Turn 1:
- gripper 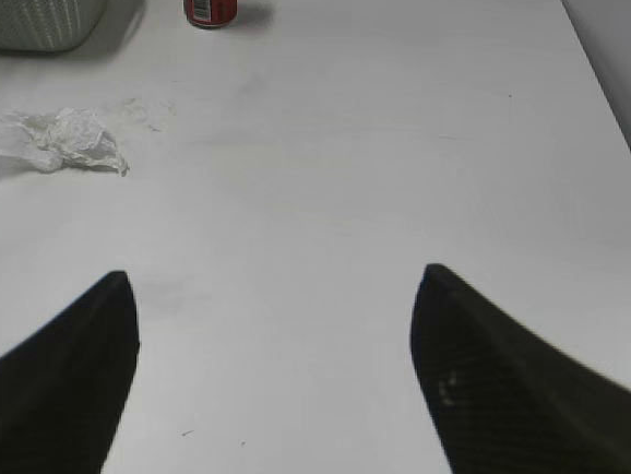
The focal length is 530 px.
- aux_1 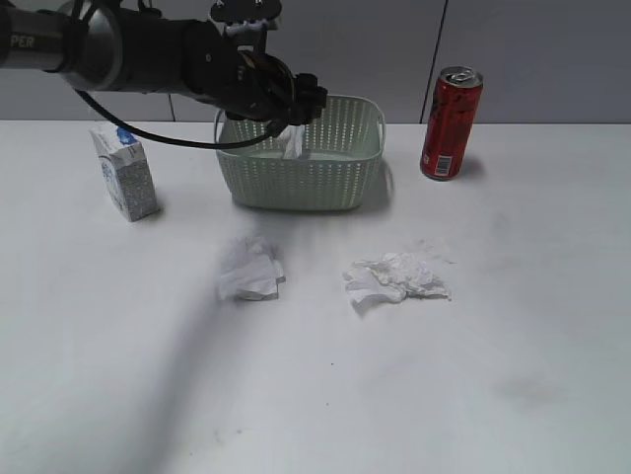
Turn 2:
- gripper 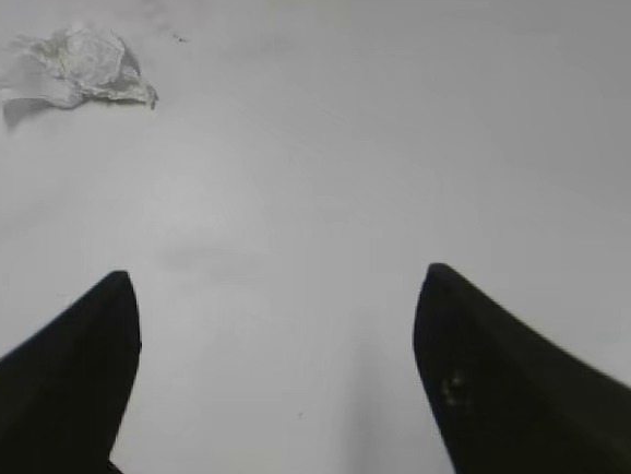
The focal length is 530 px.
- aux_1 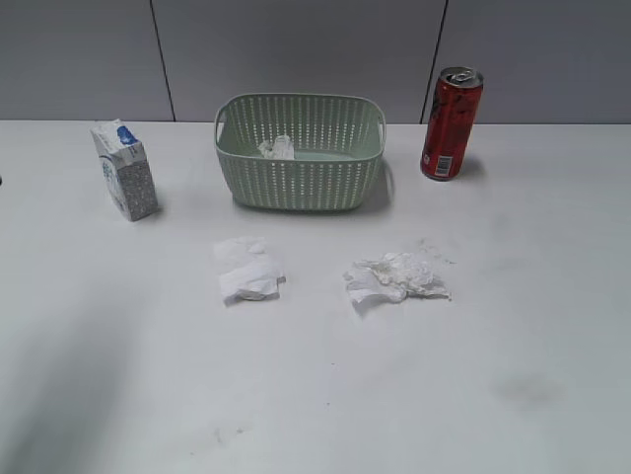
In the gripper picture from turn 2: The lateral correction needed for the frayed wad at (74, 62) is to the left.
